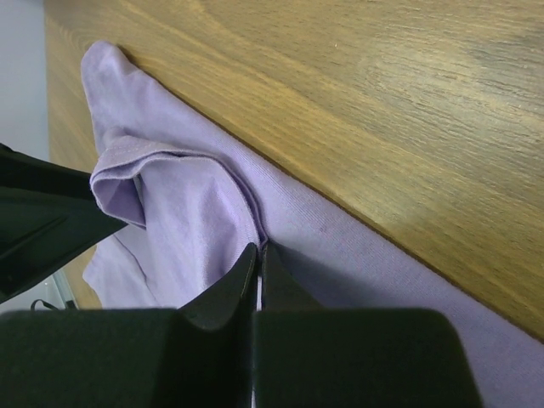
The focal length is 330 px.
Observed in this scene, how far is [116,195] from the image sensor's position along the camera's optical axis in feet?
0.636

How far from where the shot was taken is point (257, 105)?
0.504 feet

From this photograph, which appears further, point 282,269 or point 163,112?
point 163,112

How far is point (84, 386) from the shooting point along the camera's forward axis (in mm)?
29

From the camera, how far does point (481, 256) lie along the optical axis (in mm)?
93

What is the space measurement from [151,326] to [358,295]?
0.099 metres

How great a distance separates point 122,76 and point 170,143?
0.243ft

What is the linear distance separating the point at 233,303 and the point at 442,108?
8.0cm

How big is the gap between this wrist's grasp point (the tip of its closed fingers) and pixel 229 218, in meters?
0.026

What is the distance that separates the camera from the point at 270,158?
0.152 metres

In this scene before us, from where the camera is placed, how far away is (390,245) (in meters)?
0.111

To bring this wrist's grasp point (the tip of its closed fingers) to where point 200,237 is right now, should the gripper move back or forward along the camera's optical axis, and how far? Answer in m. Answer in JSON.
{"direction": "forward", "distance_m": 0.019}

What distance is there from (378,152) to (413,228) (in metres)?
0.027

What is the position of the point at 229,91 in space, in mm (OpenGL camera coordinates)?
(-23, 58, -168)

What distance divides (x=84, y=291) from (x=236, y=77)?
0.427 meters

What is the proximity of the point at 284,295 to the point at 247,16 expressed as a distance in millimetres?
128

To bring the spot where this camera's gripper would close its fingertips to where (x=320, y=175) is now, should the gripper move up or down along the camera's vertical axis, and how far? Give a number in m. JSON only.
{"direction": "up", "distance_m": 0.032}

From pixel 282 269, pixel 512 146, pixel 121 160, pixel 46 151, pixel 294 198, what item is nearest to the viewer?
pixel 512 146

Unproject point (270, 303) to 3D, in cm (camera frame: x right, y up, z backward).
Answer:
(-0.1, -2.4, -8.2)

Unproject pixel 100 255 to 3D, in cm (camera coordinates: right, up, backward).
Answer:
(-16.7, -4.8, -31.8)

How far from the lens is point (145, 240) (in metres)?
0.237

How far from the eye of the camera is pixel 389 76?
0.106 m

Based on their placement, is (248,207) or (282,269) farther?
(248,207)

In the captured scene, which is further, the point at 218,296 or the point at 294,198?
the point at 294,198

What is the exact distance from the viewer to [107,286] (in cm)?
31.2

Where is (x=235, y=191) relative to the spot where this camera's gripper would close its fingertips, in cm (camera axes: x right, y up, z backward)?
(-1.2, 2.6, -0.6)

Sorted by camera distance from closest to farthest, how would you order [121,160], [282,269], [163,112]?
[282,269] → [121,160] → [163,112]
